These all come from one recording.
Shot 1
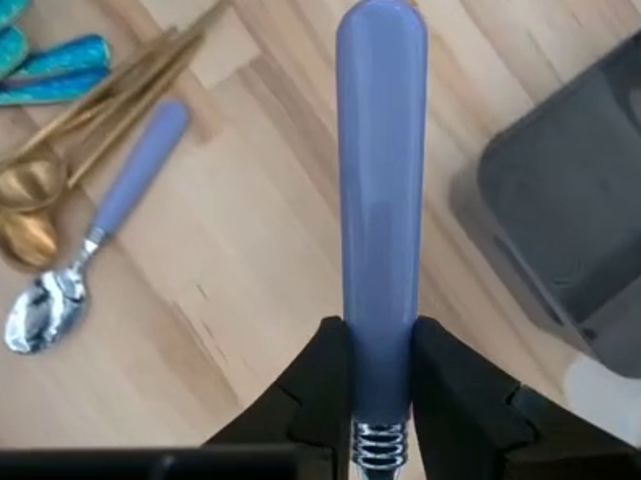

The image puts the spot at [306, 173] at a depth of 31.8 centimetres.
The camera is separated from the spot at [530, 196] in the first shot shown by 32.1 centimetres.
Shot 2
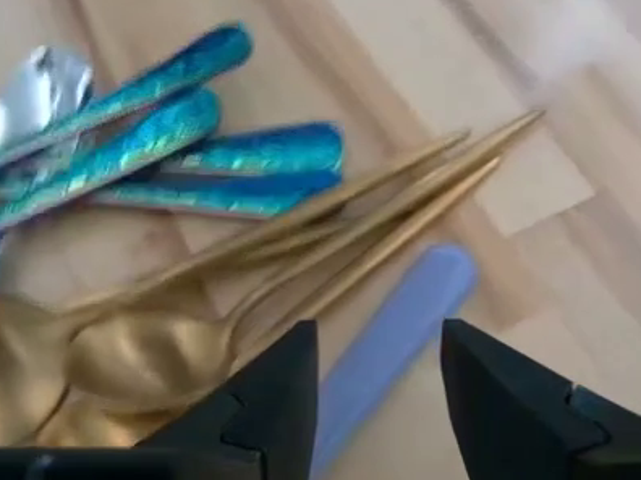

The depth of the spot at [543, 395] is 7.1 centimetres.
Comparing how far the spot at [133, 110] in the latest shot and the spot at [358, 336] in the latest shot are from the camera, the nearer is the spot at [358, 336] in the latest shot.
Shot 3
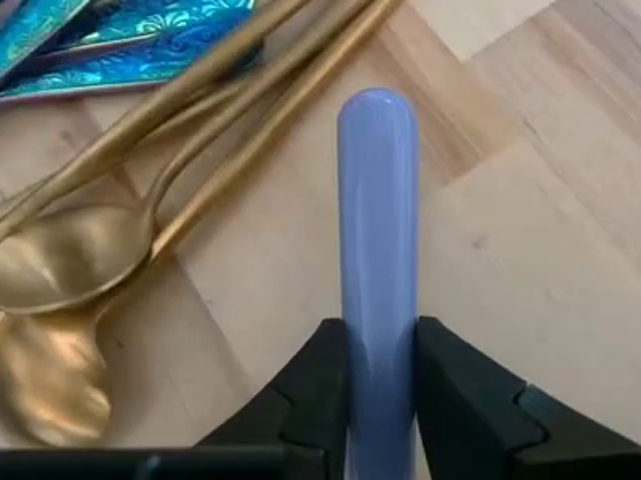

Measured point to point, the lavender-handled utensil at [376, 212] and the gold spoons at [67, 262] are 7.8 centimetres apart.
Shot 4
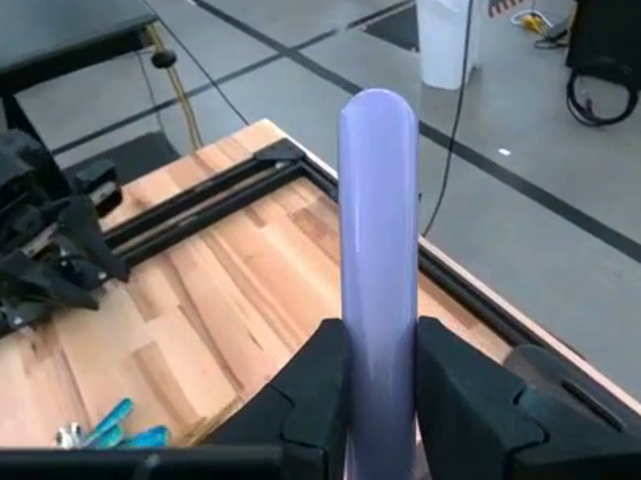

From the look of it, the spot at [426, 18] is 228.1 centimetres from the camera.
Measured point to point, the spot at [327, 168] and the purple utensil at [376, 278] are 67.0 centimetres apart.
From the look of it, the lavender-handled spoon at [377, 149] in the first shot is 9.5 centimetres from the camera.
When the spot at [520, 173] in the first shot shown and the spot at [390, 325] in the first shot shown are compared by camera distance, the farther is the spot at [520, 173] in the first shot shown.
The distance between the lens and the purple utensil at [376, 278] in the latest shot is 9.8 centimetres.
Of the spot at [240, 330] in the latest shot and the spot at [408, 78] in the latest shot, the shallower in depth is the spot at [240, 330] in the latest shot.
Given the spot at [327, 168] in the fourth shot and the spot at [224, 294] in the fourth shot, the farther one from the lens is the spot at [327, 168] in the fourth shot.
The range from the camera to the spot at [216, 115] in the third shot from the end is 17.4 centimetres.
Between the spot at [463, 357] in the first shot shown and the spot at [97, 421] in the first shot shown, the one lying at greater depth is the spot at [97, 421] in the first shot shown.
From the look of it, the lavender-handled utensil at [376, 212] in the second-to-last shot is 9.7 centimetres from the camera.
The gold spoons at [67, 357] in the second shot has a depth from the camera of 13.2 centimetres.
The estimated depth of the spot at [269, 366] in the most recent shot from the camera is 55.9 centimetres.
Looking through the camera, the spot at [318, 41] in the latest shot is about 304.0 centimetres away.
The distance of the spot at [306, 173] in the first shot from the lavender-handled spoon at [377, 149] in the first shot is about 22.4 centimetres.
